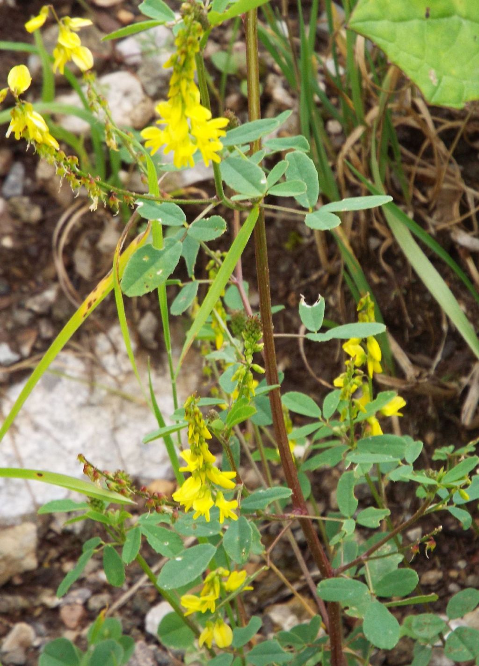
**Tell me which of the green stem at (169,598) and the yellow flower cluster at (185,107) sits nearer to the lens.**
The yellow flower cluster.

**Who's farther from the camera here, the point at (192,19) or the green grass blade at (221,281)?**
The green grass blade at (221,281).

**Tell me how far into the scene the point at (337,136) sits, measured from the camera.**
17.3 in.

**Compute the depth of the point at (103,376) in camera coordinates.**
17.5 in.

